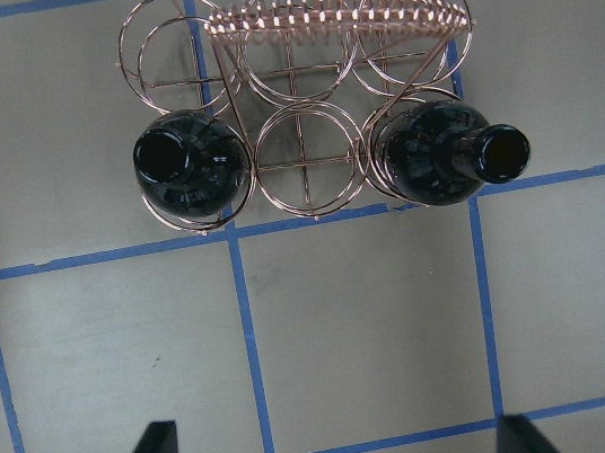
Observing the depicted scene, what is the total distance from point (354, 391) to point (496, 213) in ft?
0.74

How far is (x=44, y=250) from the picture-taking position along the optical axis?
0.49 metres

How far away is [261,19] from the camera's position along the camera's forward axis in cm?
18.9

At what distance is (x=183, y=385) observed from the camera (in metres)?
0.51

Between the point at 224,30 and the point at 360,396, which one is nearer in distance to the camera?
the point at 224,30

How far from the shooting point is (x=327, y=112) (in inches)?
19.50

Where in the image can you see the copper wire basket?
(349,17)

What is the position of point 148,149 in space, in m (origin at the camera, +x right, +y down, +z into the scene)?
(-0.074, -0.037, 0.249)

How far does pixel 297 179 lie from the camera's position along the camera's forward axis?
1.641 feet

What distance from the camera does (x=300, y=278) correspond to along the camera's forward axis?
51.1 centimetres

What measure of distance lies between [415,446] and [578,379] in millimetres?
181

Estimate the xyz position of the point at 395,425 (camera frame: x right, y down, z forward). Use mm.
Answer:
(95, 203, 529)

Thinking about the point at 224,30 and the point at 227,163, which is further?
the point at 227,163

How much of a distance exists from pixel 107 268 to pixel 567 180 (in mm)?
456

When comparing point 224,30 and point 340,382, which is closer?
point 224,30

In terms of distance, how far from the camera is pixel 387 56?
0.49 m

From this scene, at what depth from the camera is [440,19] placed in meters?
0.20

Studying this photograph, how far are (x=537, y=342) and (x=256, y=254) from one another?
29.8 cm
